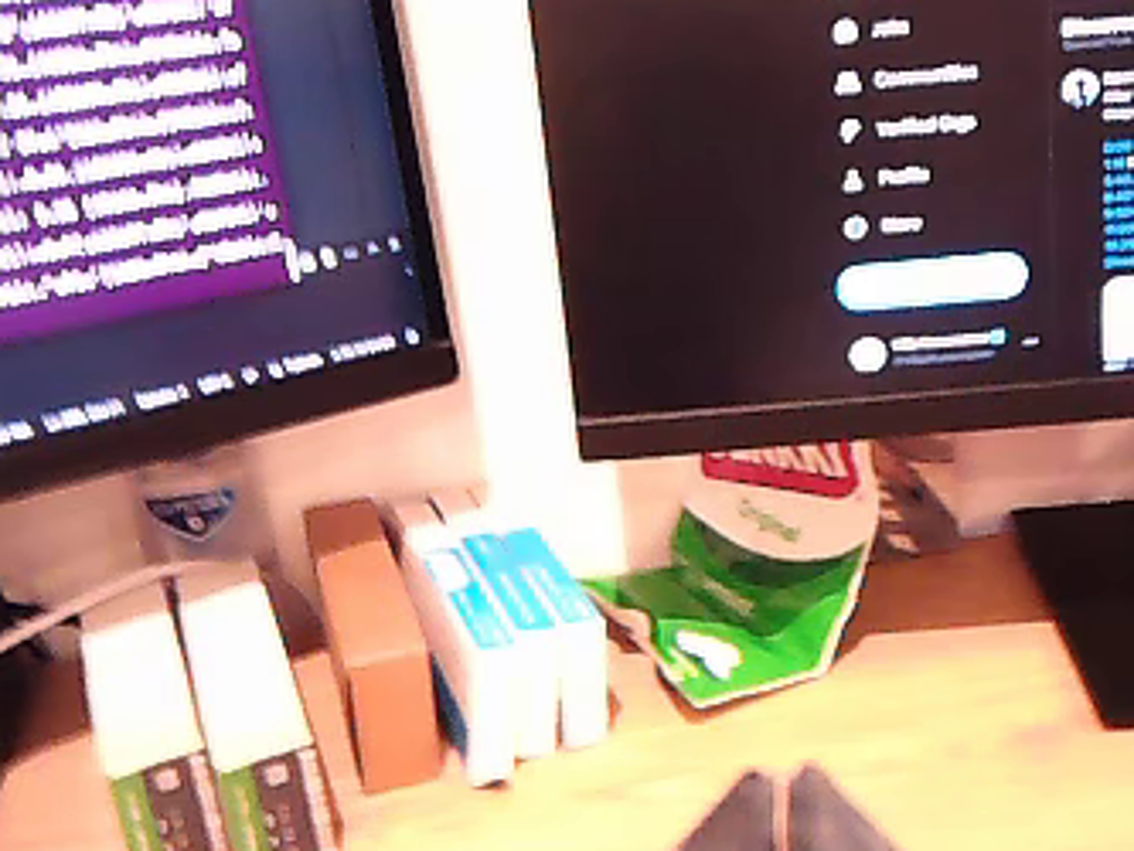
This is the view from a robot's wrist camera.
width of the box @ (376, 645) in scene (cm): 3.1
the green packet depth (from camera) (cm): 64.9
